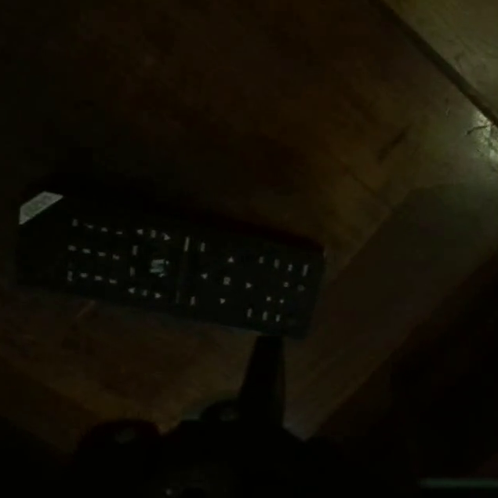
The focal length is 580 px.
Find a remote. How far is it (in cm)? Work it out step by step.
Position in the image: (174, 254)
Opposite edges: (18, 231), (319, 292)
Span in the image = sqrt((319 - 18)^2 + (292 - 231)^2) = 307 px
Physical span: about 15.9 cm
Depth = focal length * physical span / span in the image = 580 * 15.9 / 307 = 30.0 cm
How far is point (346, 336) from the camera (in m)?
0.360
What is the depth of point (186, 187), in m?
0.319
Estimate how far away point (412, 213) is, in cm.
33.4
